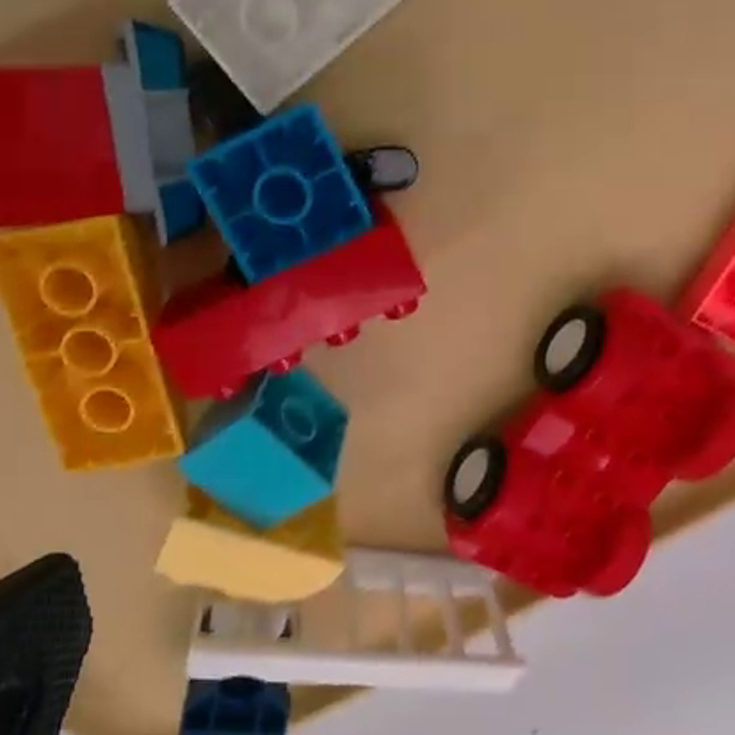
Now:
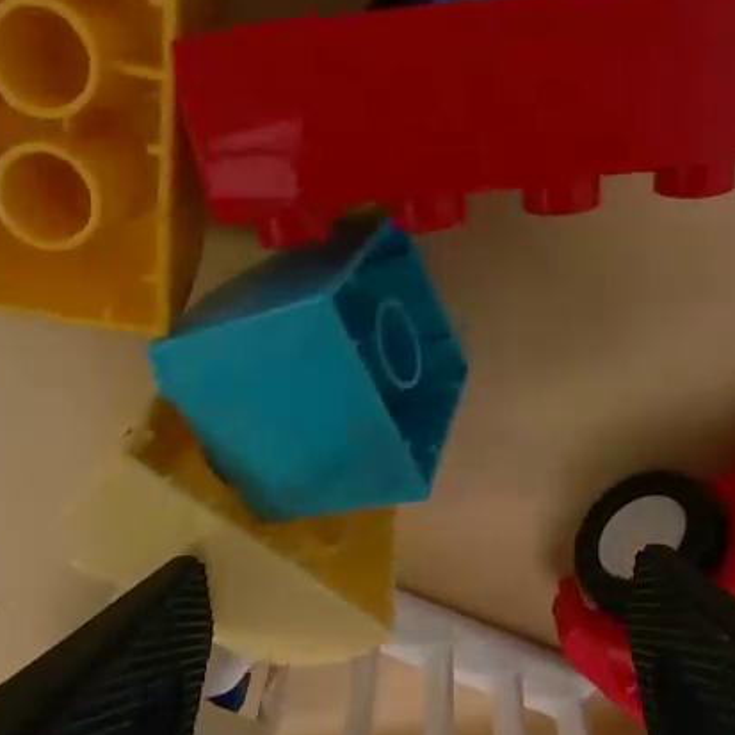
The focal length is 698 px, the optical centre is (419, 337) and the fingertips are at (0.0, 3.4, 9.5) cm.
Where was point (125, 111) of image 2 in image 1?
[132, 358]
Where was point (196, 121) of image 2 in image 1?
[168, 363]
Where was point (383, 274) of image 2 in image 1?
[279, 389]
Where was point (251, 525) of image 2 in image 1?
[254, 534]
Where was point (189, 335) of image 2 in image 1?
[194, 451]
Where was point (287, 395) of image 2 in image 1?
[253, 464]
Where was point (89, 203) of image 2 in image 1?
[128, 405]
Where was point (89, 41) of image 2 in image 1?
[108, 338]
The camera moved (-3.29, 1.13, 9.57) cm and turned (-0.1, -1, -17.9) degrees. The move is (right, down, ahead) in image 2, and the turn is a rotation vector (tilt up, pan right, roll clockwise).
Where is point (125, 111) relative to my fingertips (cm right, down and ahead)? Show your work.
Same point in image 1: (132, 358)
Lens distortion: small
Corrected for the turn = (132, 358) rotated by (0.1, 1, 17.9) degrees = (153, 270)
Shift in y = 270 − 111 = 159 px
Pixels from centre = 270 − 337 = -67 px
Depth = (focal length × move down − pixels from centre × move ahead) / shift = (698 × 1.13 − (-67) × 9.57) / 159 = (788.74 − (-641.19)) / 159 = 1429.93 / 159 = 9.0 cm
Right of the camera = (x − centre x) × depth / focal length = (125 − 419) × 9.0 / 698 = -3.8 cm
Down from the camera = (y − centre y) × depth / focal length = (111 − 337) × 9.0 / 698 = -2.9 cm
Offset = (right, down, depth) − fingertips = (-3.8, -2.9, 9.0) − (0.0, 3.4, 9.5) = (-3.8, -6.3, -0.5) cm
Would closing now pinch that exact spot? no
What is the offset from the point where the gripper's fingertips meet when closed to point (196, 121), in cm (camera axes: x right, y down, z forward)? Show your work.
Same point in image 1: (168, 363)
Lens distortion: small
Corrected for the turn = (168, 363) rotated by (0.1, 1, 17.9) degrees = (186, 286)
Shift in y = 286 − 121 = 165 px
Pixels from centre = 286 − 337 = -51 px
Depth = (focal length × move down − pixels from centre × move ahead) / shift = (698 × 1.13 − (-51) × 9.57) / 165 = (788.74 − (-488.07)) / 165 = 1276.81 / 165 = 7.7 cm
Right of the camera = (x − centre x) × depth / focal length = (196 − 419) × 7.7 / 698 = -2.5 cm
Down from the camera = (y − centre y) × depth / focal length = (121 − 337) × 7.7 / 698 = -2.4 cm
Offset = (right, down, depth) − fingertips = (-2.5, -2.4, 7.7) − (0.0, 3.4, 9.5) = (-2.5, -5.8, -1.8) cm
Would closing now pinch that exact spot? no
